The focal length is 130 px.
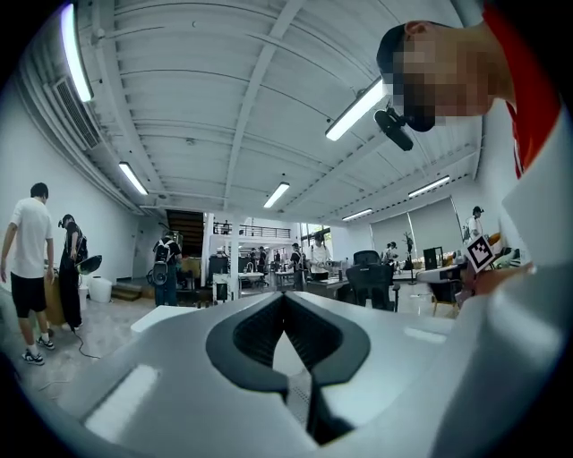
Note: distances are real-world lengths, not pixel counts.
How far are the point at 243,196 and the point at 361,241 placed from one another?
4773mm

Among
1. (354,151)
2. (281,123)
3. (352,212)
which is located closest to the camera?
(281,123)

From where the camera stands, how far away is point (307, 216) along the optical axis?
5108 mm

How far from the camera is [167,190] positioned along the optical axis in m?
2.865

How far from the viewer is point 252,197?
12.246 ft

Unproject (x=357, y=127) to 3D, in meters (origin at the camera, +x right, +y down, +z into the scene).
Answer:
(1.091, -1.486, 1.588)

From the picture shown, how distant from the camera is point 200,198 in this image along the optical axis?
3.569 m

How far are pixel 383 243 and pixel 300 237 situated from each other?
3.407 metres

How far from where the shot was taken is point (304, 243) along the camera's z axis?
5.139 meters

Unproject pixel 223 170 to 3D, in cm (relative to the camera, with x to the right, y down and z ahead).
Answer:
(-123.2, -116.4, 250.0)

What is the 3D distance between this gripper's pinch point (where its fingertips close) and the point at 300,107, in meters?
2.017

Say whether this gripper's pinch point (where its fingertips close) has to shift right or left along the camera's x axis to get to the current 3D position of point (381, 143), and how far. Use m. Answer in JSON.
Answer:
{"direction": "right", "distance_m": 1.547}

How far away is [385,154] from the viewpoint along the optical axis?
2017 millimetres

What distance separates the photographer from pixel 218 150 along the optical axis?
198.3cm

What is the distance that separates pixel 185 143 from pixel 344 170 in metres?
2.847

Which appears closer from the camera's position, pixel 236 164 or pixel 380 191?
pixel 236 164

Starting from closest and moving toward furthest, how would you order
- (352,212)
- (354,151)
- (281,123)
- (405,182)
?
(281,123) < (354,151) < (405,182) < (352,212)

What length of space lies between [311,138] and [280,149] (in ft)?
1.762

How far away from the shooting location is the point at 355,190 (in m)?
3.397

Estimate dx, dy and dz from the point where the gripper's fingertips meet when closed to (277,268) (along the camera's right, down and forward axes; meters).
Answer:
(-0.255, 1.426, 4.589)

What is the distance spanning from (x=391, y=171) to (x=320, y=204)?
2.282 metres

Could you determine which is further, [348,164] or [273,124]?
[348,164]

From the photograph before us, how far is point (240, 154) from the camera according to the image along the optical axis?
2143 mm

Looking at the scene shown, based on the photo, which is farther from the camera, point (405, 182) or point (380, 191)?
point (380, 191)

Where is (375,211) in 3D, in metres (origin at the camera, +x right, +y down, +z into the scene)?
(3.594, -0.627, 4.707)

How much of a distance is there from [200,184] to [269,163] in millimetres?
1796

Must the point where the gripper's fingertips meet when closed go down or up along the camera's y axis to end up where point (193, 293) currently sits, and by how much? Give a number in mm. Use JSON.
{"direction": "down", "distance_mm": 1828}
